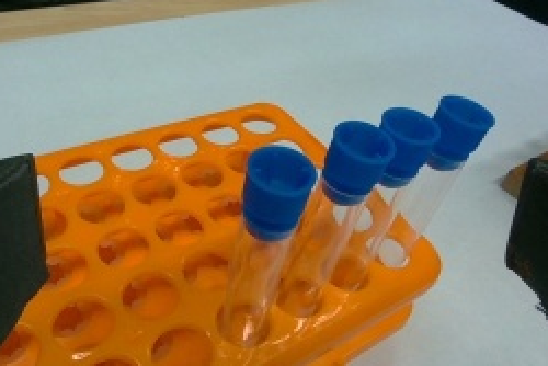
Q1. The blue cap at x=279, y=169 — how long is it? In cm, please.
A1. ~2.1 cm.

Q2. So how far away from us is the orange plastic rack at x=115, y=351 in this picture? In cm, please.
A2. ~14.1 cm.

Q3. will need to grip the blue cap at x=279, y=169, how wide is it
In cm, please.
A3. ~1.4 cm.

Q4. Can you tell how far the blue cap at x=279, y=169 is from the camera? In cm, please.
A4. ~11.1 cm.

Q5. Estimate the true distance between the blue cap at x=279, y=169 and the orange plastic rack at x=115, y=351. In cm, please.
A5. ~7.8 cm.

